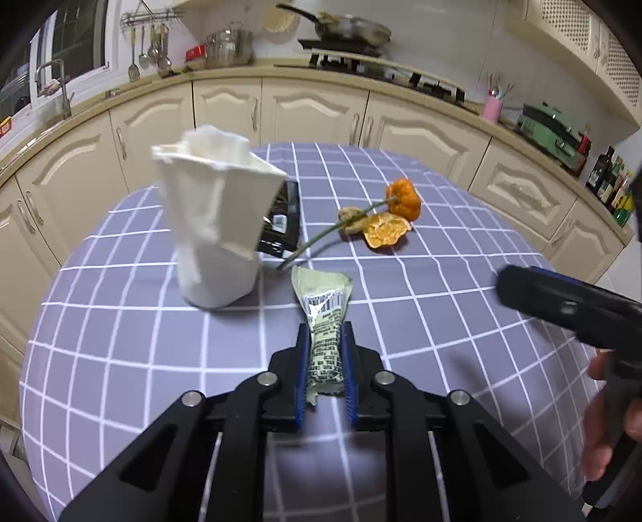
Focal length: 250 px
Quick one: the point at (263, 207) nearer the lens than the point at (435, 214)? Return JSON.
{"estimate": true}
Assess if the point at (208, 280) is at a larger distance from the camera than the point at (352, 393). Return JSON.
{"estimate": true}
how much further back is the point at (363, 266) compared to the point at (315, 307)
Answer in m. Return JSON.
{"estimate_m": 0.043}
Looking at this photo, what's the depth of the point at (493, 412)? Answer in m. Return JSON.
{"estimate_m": 0.107}
